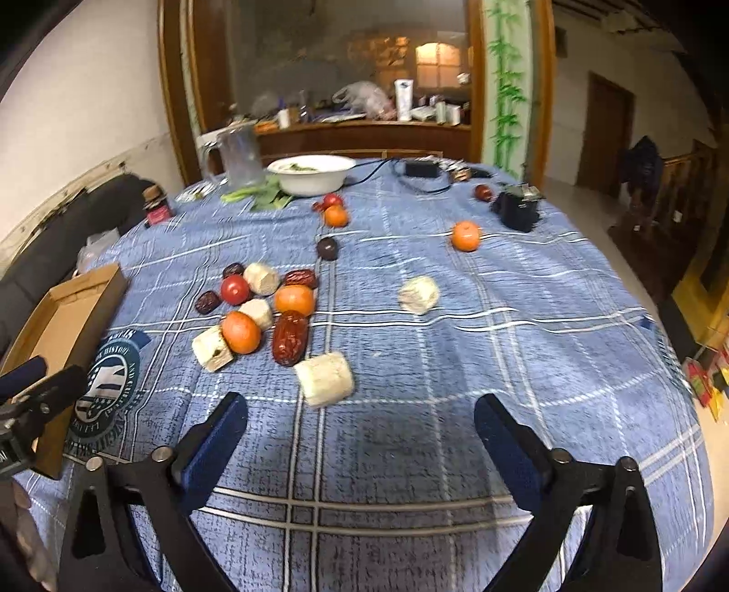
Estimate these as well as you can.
Distance from camera: which is greater, the point at (465,249) or the point at (233,166)? Format: JSON
Answer:
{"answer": "point at (233,166)"}
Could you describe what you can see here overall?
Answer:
A table covered with a blue cloth with pale stripes holds a scattering of small orange, red, dark brown and pale food pieces. Farther back are a white bowl, a clear pitcher and some small containers, with a large mirror behind them. Dark gripper jaws reach in from the bottom, and a cardboard box sits at the left edge.
which one closer to camera, the pale chunk at (325,378) or the red date at (290,337)? Format: JSON
Answer:
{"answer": "pale chunk"}
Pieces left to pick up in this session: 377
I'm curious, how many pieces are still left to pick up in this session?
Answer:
There are 377 pieces left to pick up in this session.
Which is farther away in this picture, the point at (587,401) or the tomato at (235,288)? Format: JSON
Answer:
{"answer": "tomato at (235,288)"}
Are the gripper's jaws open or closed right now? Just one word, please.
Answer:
Open
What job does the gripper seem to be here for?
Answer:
It seems to be there for picking up or sorting the small food pieces scattered on the table.
